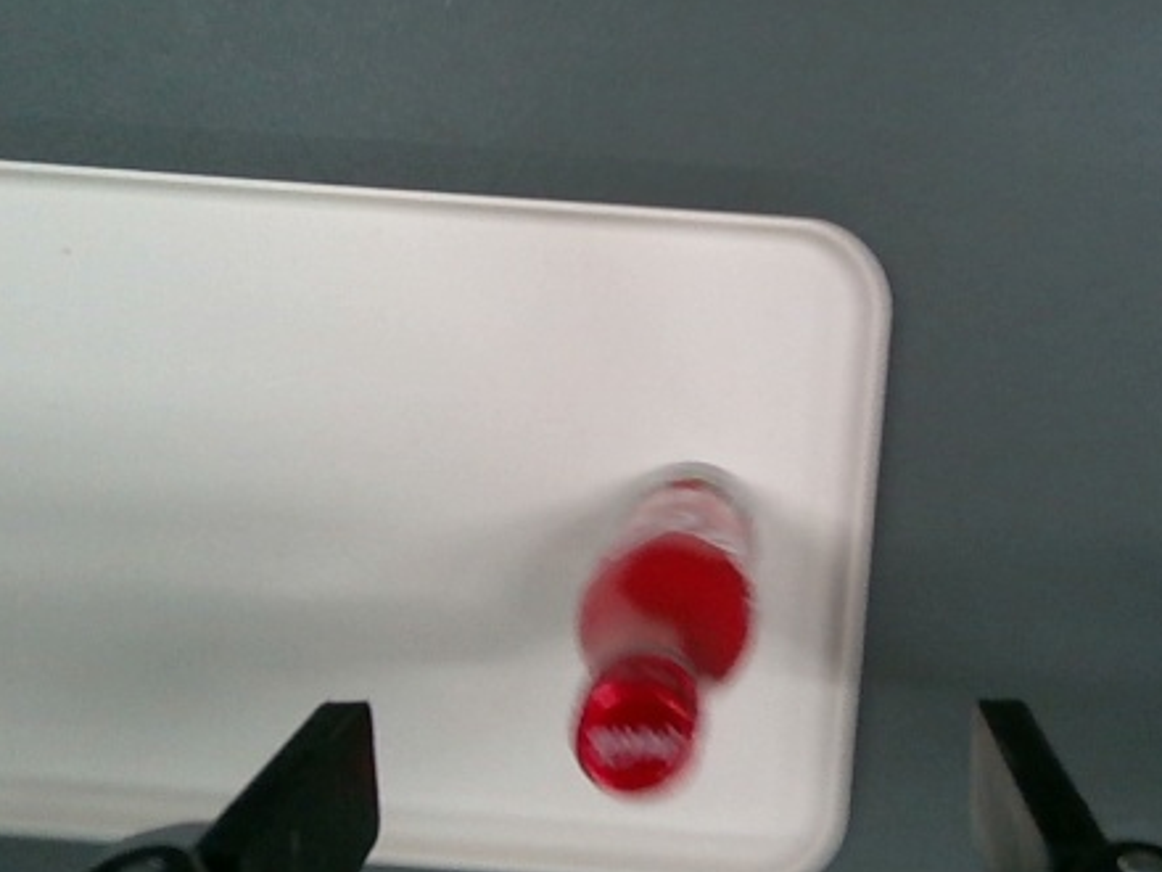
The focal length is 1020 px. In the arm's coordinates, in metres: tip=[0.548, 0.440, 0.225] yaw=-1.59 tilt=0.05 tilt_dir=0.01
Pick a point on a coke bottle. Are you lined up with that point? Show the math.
Coke bottle: at (664, 619)
Where the gripper would land: (708, 456)
Gap right in the image ~ -0.008 m
Gap up in the image ~ -0.016 m
Image right, in the arm's axes = (cos(yaw), sin(yaw)) = (cos(-1.59), sin(-1.59)) = (-0.019, -1.000)
Image up, in the arm's axes = (-sin(yaw), cos(yaw)) = (1.000, -0.019)
Move = gap right * image right + gap up * image up = -0.008 * (-0.019, -1.000) + (-0.016) * (1.000, -0.019) = (-0.016, 0.008) m
Target = tip + move = (0.548, 0.440) + (-0.016, 0.008) = (0.532, 0.448) m
Distance to move = sqrt((-0.016)**2 + 0.008**2) = 0.018 m
Lined up (within 0.02 m)? 0.018 < 0.02, so yes
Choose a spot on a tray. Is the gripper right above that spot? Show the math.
Tray: at (265, 450)
Where the gripper would land: (708, 456)
Gap right in the image ~ -0.174 m
Gap up in the image ~ 0.006 m
Image right, in the arm's axes = (cos(yaw), sin(yaw)) = (cos(-1.59), sin(-1.59)) = (-0.019, -1.000)
Image up, in the arm's axes = (-sin(yaw), cos(yaw)) = (1.000, -0.019)
Move = gap right * image right + gap up * image up = -0.174 * (-0.019, -1.000) + 0.006 * (1.000, -0.019) = (0.009, 0.174) m
Target = tip + move = (0.548, 0.440) + (0.009, 0.174) = (0.557, 0.614) m
Distance to move = sqrt(0.009**2 + 0.174**2) = 0.174 m
Lined up (within 0.02 m)? 0.174 >= 0.02, so no
